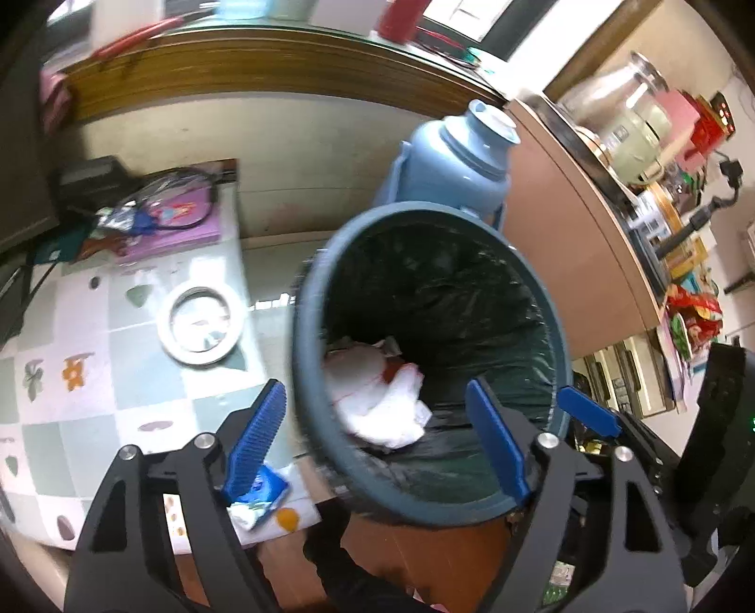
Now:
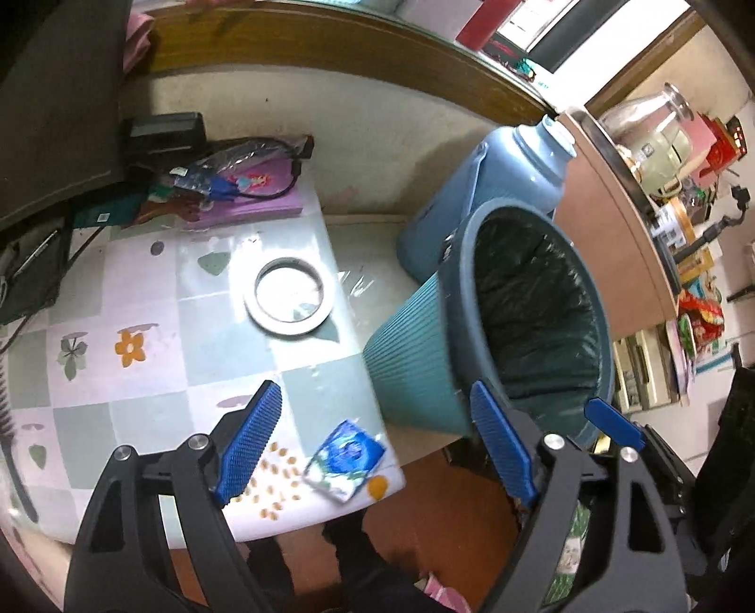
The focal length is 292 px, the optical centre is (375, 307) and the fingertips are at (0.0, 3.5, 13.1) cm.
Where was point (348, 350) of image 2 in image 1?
[255, 379]
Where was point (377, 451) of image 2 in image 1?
[279, 484]
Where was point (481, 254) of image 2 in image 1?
[397, 268]
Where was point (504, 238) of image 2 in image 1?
[422, 247]
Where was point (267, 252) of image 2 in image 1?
[183, 282]
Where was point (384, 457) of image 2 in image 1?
[290, 490]
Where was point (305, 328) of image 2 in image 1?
[212, 358]
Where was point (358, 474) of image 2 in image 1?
[260, 505]
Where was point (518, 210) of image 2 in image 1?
[431, 214]
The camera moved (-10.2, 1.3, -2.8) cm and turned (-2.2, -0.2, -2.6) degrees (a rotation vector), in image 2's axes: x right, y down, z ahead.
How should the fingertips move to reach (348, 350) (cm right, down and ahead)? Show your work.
Same point in image 1: (255, 379)
Lens distortion: too large to triangulate
Estimated depth: about 32.6 cm
Right of the camera = (x - centre x) * depth / focal length = (348 - 375) * 32.6 / 292 = -3.0 cm
Down from the camera = (y - centre y) * depth / focal length = (350 - 307) * 32.6 / 292 = 4.8 cm
From the fingertips = (right, down, depth) - fingertips = (-3.0, 4.8, 32.6) - (0.0, 3.5, 13.1) = (-3.0, 1.3, 19.5) cm
Would the fingertips close on that exact spot? no
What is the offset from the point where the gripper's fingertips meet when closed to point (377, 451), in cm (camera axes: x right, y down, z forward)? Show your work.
Same point in image 1: (279, 484)
Lens distortion: too large to triangulate
Estimated depth: about 27.2 cm
Right of the camera: about 0.3 cm
Down from the camera: about 14.7 cm
From the fingertips = (right, down, depth) - fingertips = (0.3, 14.7, 27.2) - (0.0, 3.5, 13.1) = (0.3, 11.2, 14.1) cm
Would the fingertips close on that exact spot? no
